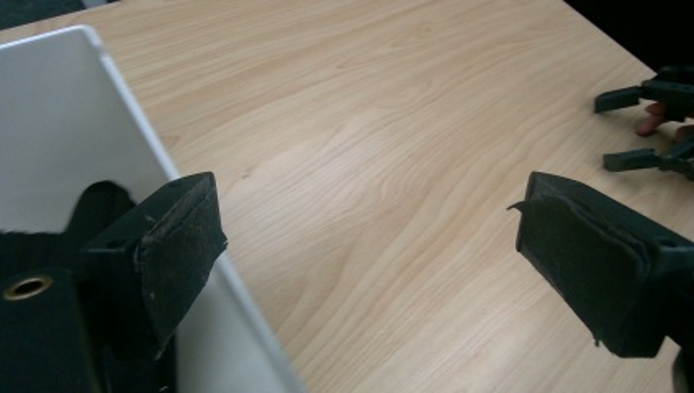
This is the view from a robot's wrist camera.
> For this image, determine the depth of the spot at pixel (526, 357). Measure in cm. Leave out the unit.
26.7
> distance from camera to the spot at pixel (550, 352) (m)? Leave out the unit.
0.272
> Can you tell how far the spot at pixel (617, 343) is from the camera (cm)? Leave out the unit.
6.6
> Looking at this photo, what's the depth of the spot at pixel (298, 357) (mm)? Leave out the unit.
242
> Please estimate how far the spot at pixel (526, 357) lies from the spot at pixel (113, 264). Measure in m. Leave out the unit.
0.293
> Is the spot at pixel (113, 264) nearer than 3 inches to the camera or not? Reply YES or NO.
YES.
